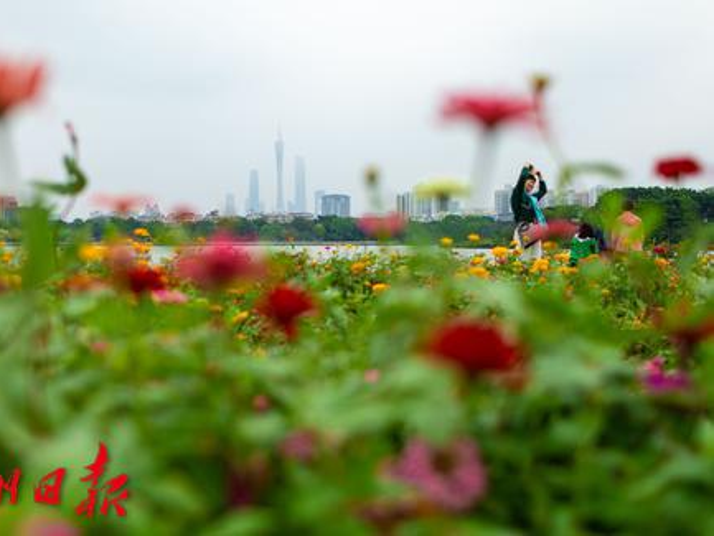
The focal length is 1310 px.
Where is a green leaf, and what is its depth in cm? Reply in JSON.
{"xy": [38, 246], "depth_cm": 89.7}
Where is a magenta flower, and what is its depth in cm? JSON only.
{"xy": [442, 474], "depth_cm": 87.2}
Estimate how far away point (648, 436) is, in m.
1.014
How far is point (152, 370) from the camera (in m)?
0.999
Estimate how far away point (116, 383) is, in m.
0.988
